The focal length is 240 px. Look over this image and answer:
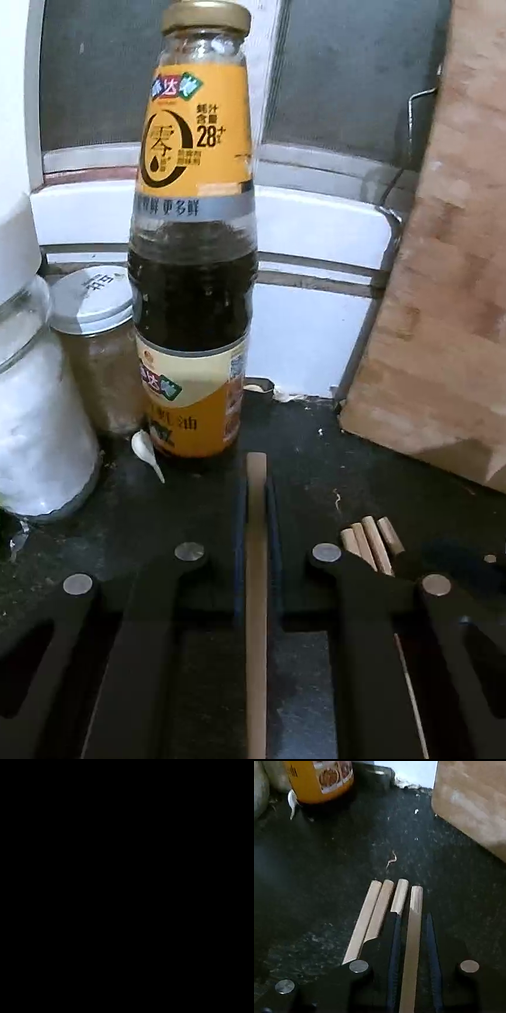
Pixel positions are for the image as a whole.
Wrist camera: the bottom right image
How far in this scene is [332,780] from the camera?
0.183m

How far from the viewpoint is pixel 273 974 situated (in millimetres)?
139

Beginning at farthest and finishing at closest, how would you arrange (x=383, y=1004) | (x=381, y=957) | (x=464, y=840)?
1. (x=464, y=840)
2. (x=381, y=957)
3. (x=383, y=1004)

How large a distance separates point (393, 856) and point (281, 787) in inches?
6.00

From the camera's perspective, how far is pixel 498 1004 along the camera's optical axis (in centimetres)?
5.8

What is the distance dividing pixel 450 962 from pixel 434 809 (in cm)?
14.1

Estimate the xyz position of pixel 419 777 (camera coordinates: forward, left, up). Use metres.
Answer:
(0.207, -0.035, 0.102)

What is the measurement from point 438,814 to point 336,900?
0.106m

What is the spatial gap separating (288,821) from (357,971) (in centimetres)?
18.3

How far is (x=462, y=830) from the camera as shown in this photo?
0.175 meters

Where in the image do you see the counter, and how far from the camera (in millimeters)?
(295,886), 174 millimeters

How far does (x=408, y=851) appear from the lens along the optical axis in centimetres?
17.8

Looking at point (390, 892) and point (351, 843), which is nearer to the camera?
point (390, 892)

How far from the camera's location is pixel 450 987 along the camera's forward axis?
71 mm

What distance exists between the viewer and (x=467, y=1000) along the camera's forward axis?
66mm

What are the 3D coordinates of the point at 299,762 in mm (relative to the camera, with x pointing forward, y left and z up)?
(163, 65, 93)

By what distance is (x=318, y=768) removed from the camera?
169 millimetres

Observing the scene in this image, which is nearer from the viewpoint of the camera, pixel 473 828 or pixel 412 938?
pixel 412 938
